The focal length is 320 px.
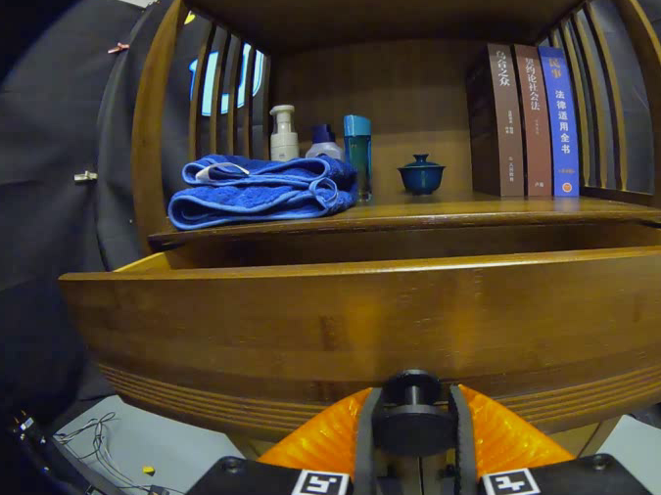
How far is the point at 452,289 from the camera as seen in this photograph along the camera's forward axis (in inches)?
4.84

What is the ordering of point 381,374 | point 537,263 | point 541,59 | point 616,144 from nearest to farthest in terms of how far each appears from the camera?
point 537,263 < point 381,374 < point 616,144 < point 541,59

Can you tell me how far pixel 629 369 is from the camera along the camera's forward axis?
0.342ft

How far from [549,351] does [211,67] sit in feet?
1.836

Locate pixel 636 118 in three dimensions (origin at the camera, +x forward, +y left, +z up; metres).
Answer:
(0.505, -0.787, 0.444)

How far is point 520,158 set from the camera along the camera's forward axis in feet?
1.180

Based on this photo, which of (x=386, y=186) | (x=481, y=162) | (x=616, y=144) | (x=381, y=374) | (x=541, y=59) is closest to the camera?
(x=381, y=374)

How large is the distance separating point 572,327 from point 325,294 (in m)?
0.115

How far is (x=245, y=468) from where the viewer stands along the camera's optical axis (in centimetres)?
6.9

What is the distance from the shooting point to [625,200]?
0.815 feet

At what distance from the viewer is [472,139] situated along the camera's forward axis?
48.6 cm

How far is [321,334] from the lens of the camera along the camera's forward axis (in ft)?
0.459

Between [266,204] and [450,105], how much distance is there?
16.87 inches

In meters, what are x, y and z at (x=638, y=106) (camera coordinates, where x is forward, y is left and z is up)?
(0.489, -0.802, 0.495)

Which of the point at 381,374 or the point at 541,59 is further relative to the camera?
the point at 541,59

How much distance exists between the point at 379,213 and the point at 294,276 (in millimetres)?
149

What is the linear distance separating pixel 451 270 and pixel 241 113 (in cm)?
49.9

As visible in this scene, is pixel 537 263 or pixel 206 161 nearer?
pixel 537 263

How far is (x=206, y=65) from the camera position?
36.1 cm

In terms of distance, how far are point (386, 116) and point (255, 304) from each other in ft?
1.676

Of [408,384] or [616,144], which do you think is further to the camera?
[616,144]

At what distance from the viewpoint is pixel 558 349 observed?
11.5 centimetres

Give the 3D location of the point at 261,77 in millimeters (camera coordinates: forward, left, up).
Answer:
(537, 160, 373)
